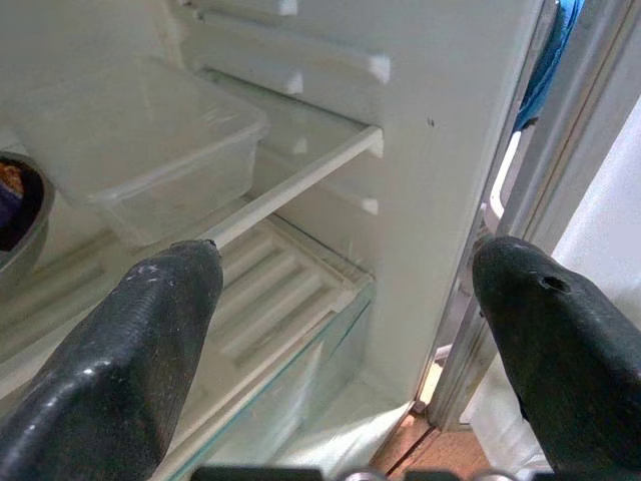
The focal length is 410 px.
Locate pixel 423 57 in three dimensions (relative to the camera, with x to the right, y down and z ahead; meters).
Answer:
(0.063, -0.113, 0.254)

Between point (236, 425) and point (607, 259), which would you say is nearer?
point (607, 259)

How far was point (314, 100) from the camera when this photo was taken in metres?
0.334

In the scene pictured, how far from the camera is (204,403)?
1.055 ft

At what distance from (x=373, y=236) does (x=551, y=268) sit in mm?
313

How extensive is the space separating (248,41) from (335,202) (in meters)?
0.160

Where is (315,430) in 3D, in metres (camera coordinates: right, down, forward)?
(-0.007, 0.247, 0.528)

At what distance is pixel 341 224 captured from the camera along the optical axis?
41.3cm

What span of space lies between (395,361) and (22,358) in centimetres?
41.1

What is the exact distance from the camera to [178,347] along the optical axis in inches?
2.96

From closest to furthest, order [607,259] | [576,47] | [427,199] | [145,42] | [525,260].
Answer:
[525,260] → [576,47] → [607,259] → [427,199] → [145,42]

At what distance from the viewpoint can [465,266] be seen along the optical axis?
343 mm

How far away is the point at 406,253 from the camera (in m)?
0.378

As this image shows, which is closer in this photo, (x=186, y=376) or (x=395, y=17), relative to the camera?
(x=186, y=376)

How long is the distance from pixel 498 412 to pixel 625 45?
365 mm

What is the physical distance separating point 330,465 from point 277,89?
0.439 m

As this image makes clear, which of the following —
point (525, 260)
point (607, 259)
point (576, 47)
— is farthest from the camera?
point (607, 259)

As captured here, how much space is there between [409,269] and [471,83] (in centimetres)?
18.9

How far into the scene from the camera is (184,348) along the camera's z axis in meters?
0.079

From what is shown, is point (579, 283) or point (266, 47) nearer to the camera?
point (579, 283)

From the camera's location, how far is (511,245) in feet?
0.310

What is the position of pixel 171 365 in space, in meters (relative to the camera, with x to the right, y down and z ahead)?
(-0.027, 0.022, 0.073)

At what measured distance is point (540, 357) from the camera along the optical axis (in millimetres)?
74
